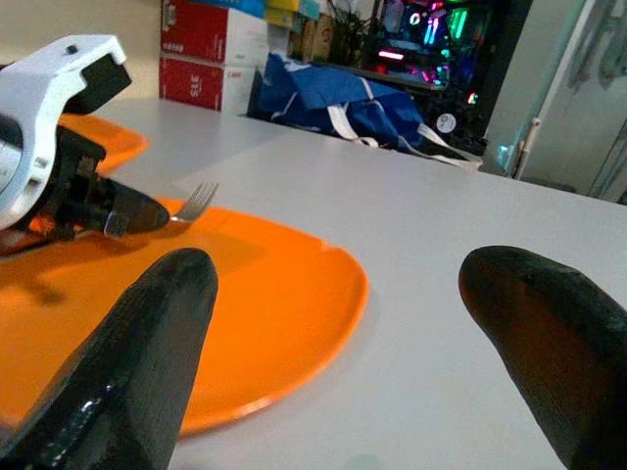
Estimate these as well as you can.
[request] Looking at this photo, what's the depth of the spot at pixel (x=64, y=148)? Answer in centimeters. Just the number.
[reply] 19.8
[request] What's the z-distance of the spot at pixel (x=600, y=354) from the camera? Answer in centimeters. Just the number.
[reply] 6.0
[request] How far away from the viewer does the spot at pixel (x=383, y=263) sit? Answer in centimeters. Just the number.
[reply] 32.6
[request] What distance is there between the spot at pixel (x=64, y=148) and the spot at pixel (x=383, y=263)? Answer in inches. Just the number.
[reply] 9.2
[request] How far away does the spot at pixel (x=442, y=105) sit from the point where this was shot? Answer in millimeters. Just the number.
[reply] 1001
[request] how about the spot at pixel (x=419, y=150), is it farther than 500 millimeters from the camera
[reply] Yes
